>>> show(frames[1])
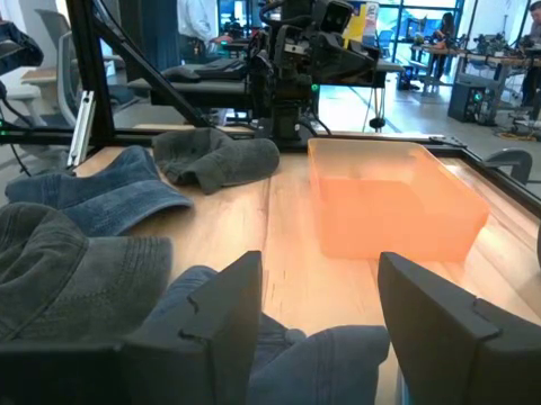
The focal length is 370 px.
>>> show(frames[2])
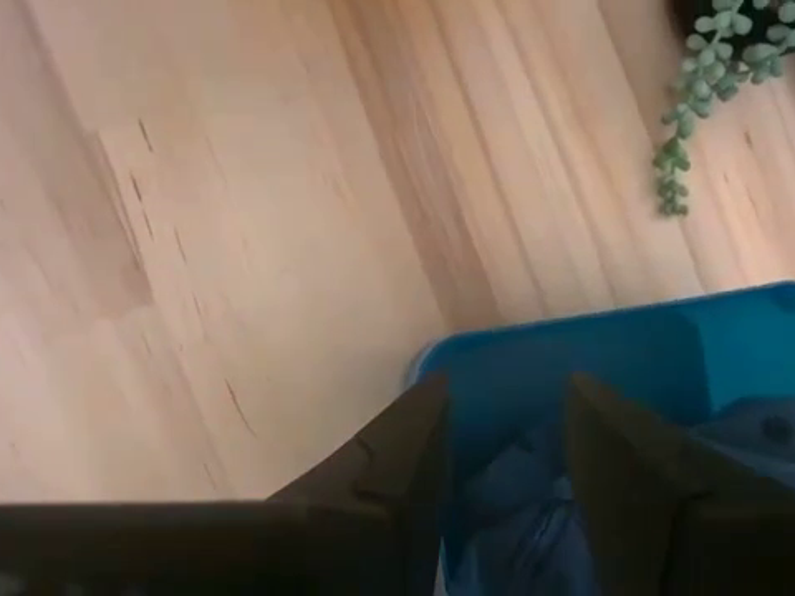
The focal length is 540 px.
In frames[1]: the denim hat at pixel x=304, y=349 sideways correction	Left 0.3cm
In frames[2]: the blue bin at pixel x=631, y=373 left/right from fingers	Right 7.7cm
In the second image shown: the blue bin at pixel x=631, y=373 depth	28.0cm
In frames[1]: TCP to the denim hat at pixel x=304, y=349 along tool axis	7.7cm
